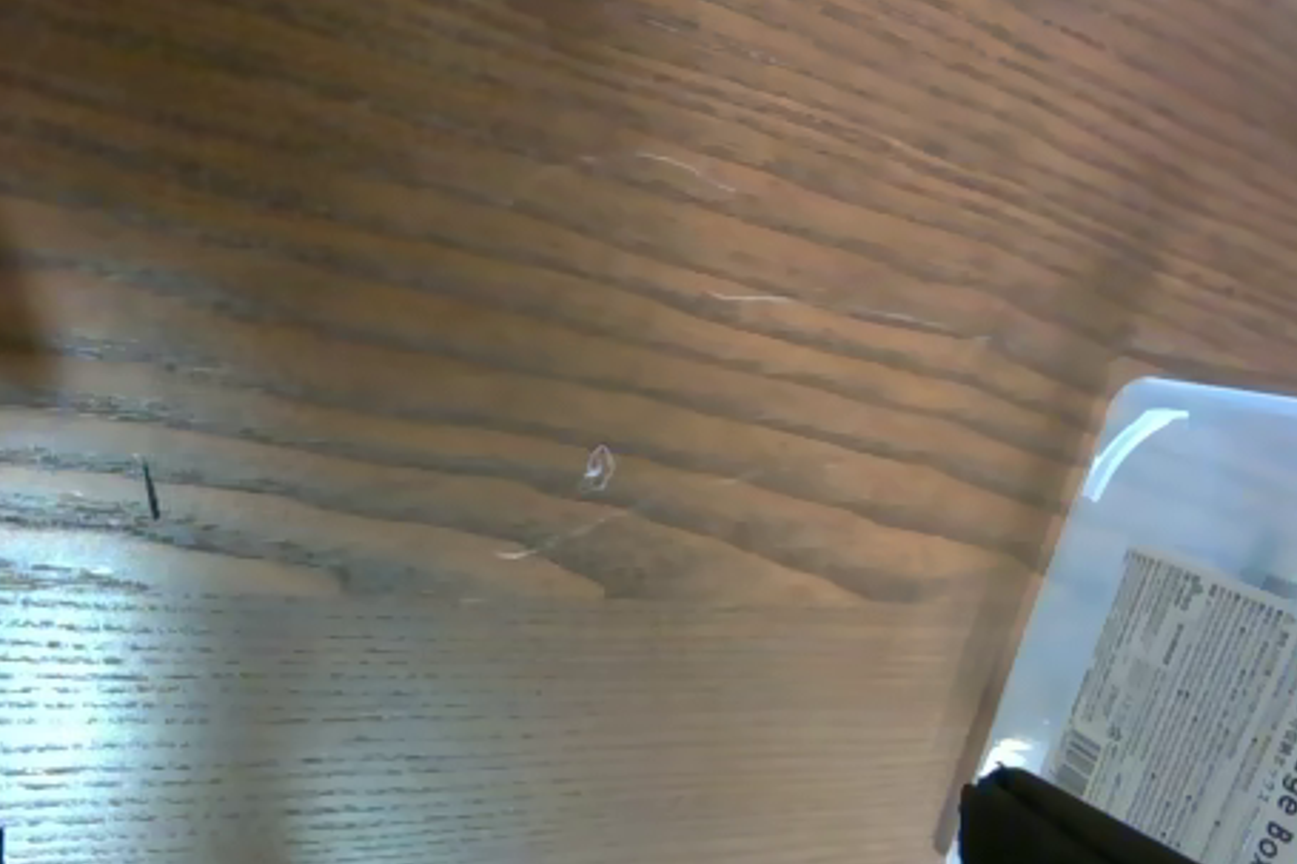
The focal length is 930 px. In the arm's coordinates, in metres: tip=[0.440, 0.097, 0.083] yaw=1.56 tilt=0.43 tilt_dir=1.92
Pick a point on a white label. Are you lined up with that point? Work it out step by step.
White label: pixel (1232, 697)
Spot straight below the gripper: (321, 528)
Error right in the picture ≈ 0.185 m
Error up in the picture ≈ -0.042 m
Picture right, in the arm's axes = (cos(yaw), sin(yaw)) = (cos(1.56), sin(1.56)) = (0.011, 1.000)
Picture up, in the arm's axes = (-sin(yaw), cos(yaw)) = (-1.000, 0.011)
Move = error right × picture right + error up × picture up = 0.185 × (0.011, 1.000) + (-0.042) × (-1.000, 0.011) = (0.044, 0.185) m
Target = tip + move = (0.440, 0.097) + (0.044, 0.185) = (0.484, 0.282) m
Distance to move = √(0.044² + 0.185²) = 0.190 m
Lined up (within 0.02 m)? 0.190 ≥ 0.02, so no
